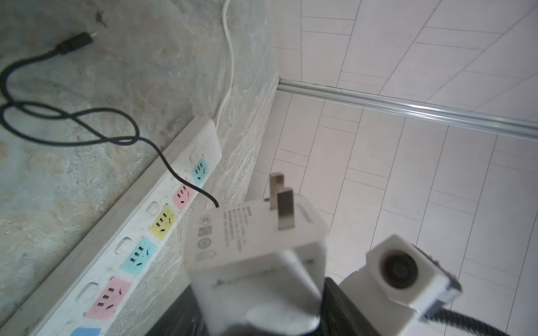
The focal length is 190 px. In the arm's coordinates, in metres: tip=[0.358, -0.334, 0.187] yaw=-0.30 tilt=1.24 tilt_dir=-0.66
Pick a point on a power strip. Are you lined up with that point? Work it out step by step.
Power strip: pixel (163, 221)
Going straight down, the gripper lands at: (40, 188)
Error right in the image ≈ 0.049 m
Error up in the image ≈ -0.107 m
Image right, in the arm's axes = (cos(yaw), sin(yaw)) = (cos(-0.30), sin(-0.30)) = (0.955, -0.296)
Image up, in the arm's axes = (-sin(yaw), cos(yaw)) = (0.296, 0.955)
Move = error right × image right + error up × image up = 0.049 × (0.955, -0.296) + (-0.107) × (0.296, 0.955) = (0.015, -0.117) m
New position = tip + move = (0.358, -0.334) + (0.015, -0.117) = (0.373, -0.451) m
Length of the move = √(0.015² + (-0.117)²) = 0.118 m
Lined up (within 0.02 m)? 0.118 ≥ 0.02, so no
